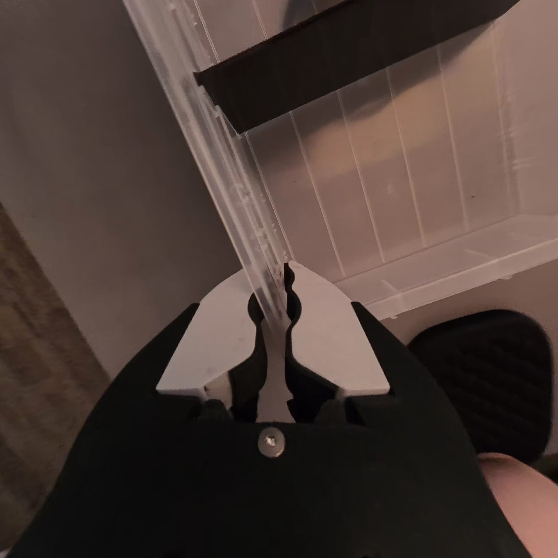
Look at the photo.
So how much further back is the spot at (348, 248) than the spot at (274, 69), then? Answer: Approximately 81 mm.
What distance is there between the spot at (483, 251) and the spot at (431, 149)? Answer: ~82 mm
the camera and the spot at (496, 245) less than 90 mm apart? (yes/no) Answer: no
what is distance of the spot at (302, 79) to the camera Answer: It's 127 mm away.
